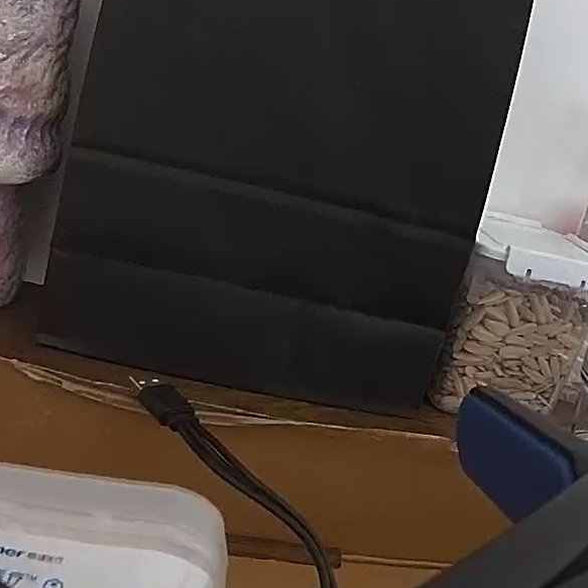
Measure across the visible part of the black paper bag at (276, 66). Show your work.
Actual size ≈ 24.7 cm
Endpoints: (97, 24), (504, 121)
Size in the image = sqrt((504 - 97)^2 + (121 - 24)^2) = 418 px
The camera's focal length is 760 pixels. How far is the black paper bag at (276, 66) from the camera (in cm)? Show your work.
Distance from the camera = focal length * actual size / size in the image = 760 * 24.7 / 418 = 44.9 cm
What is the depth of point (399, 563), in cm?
31.1
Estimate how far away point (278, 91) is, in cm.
43.4
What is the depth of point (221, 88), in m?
0.435
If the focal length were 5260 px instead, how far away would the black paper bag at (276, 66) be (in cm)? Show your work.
Distance from the camera = focal length * actual size / size in the image = 5260 * 24.7 / 418 = 310.8 cm
